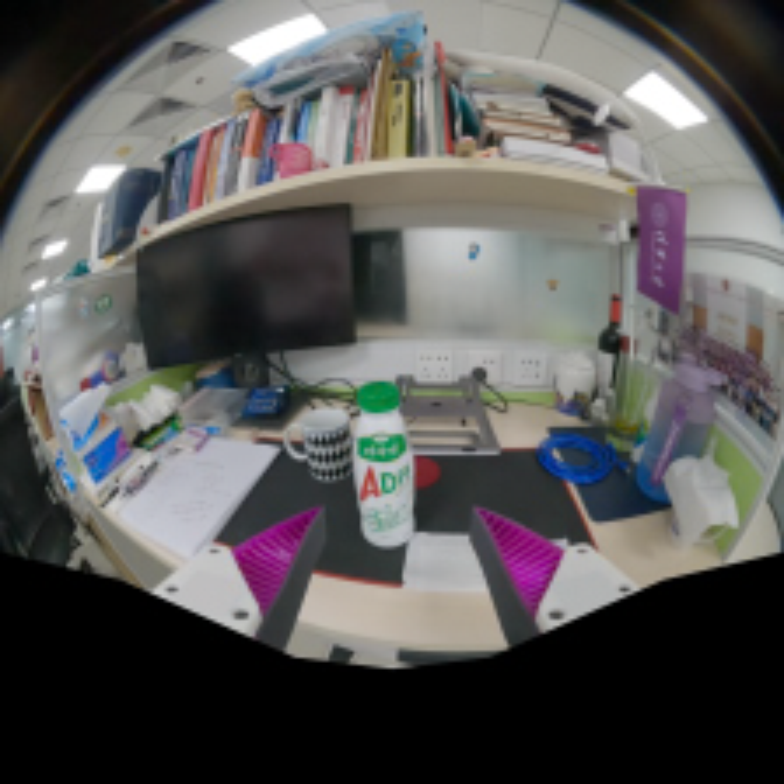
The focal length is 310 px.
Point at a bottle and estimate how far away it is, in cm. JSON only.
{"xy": [379, 463], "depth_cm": 29.4}
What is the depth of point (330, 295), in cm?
64.3
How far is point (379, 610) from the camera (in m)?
0.26
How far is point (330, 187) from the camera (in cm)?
44.1
